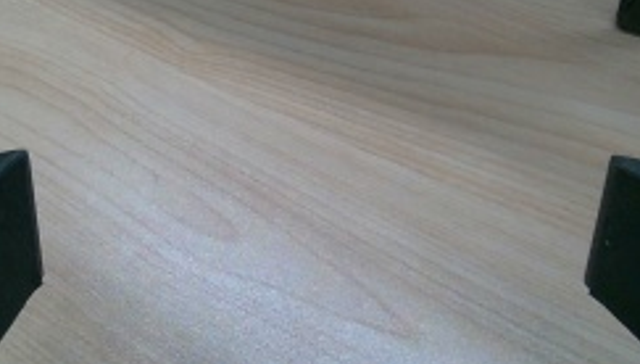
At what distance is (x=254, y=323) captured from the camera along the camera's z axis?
176mm

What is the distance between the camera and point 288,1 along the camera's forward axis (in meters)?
0.299

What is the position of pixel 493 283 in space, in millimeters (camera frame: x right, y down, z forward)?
(56, 32, 197)

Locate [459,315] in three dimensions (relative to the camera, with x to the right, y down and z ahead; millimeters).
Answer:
(42, 41, 187)

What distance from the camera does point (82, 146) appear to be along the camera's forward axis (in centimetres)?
21.2

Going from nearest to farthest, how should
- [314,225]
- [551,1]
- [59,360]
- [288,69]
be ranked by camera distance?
[59,360] → [314,225] → [288,69] → [551,1]

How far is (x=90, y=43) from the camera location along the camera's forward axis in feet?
0.836

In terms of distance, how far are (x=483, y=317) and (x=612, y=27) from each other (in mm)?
208

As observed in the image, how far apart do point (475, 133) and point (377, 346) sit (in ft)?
0.356

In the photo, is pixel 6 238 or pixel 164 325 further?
pixel 164 325

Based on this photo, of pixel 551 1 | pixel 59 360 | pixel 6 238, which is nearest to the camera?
pixel 6 238

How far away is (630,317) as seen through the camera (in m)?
0.093

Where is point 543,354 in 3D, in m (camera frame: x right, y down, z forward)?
(0.066, 0.051, 0.182)

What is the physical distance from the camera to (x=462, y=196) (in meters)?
0.221

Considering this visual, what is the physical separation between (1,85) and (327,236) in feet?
0.501

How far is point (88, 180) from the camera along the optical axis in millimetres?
202

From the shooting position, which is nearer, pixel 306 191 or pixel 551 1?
pixel 306 191

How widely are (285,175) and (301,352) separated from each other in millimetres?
69

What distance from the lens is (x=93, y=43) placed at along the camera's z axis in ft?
0.837

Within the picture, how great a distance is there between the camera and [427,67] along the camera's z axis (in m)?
0.273

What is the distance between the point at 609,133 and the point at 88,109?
8.67 inches

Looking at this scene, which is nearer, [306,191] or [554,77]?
[306,191]

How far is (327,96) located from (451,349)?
0.118m
